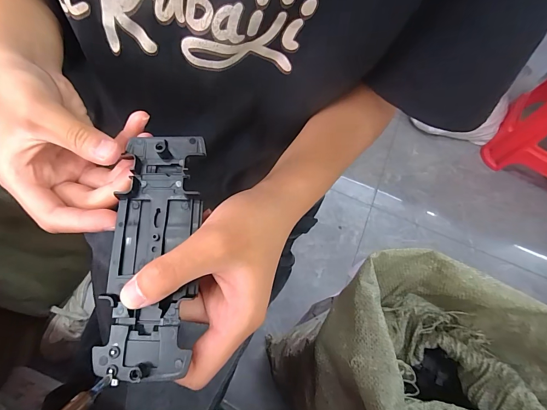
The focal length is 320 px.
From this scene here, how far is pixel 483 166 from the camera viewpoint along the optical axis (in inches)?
50.31

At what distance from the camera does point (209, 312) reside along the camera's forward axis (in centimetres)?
16.5

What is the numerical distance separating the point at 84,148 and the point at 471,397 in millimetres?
588

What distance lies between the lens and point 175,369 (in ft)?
0.472

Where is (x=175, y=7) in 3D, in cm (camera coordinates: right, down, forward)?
(-7.1, -14.3, 22.4)

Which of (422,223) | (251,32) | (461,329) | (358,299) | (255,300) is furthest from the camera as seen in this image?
(422,223)

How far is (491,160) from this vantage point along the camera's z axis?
4.197 feet

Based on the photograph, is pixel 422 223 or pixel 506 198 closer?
pixel 422 223

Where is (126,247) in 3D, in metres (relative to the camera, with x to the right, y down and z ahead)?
(-0.079, 0.023, 0.164)

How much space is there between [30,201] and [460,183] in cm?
133.4

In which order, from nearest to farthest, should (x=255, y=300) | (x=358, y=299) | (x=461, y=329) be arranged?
(x=255, y=300)
(x=358, y=299)
(x=461, y=329)

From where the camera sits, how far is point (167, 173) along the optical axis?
17.6cm

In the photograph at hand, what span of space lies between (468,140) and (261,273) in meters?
1.378

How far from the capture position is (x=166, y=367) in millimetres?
144

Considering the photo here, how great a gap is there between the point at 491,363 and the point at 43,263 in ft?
2.565

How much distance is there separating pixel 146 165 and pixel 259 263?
0.281 ft

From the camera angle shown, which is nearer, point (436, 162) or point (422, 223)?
point (422, 223)

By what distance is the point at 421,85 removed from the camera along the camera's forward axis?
0.241 metres

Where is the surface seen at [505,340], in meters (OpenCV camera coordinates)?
(0.349, 0.206, 0.525)

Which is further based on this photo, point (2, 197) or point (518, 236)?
point (518, 236)

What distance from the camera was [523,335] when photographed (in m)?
0.506

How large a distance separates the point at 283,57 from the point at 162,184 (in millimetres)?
153

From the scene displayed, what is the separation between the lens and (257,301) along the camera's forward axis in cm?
16.4
